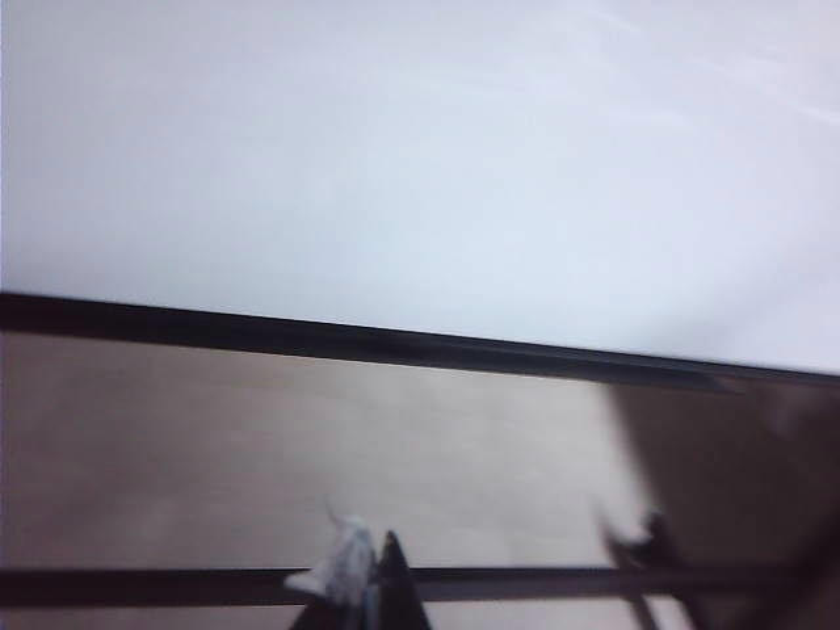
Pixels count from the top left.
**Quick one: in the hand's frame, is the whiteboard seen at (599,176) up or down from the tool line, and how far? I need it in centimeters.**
3.9cm down

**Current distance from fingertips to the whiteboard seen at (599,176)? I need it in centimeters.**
approximately 38.0cm

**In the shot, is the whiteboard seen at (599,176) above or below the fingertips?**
above

